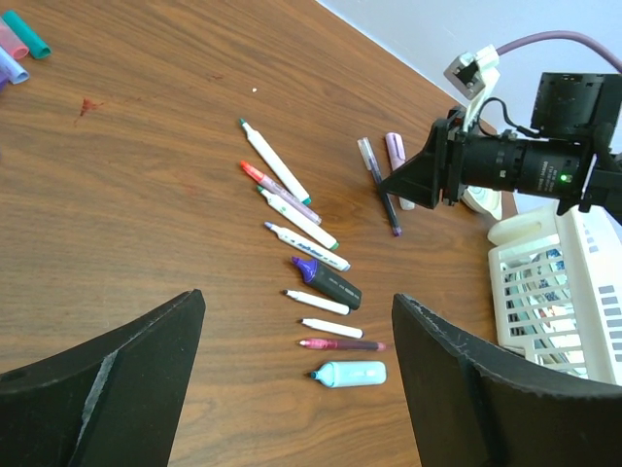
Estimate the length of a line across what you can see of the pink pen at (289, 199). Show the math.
Physical span ≈ 10.3 cm
Edge pixels: (241, 163), (319, 222)
Span in the image = sqrt((319 - 241)^2 + (222 - 163)^2) = 98 px
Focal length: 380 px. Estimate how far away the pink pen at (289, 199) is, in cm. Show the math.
Distance from the camera = focal length * physical span / span in the image = 380 * 10.3 / 98 = 39.9 cm
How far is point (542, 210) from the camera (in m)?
0.61
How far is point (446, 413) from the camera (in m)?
0.09
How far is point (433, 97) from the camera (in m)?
0.73
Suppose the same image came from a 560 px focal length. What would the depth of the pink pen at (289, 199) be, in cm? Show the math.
Distance from the camera = focal length * physical span / span in the image = 560 * 10.3 / 98 = 58.9 cm
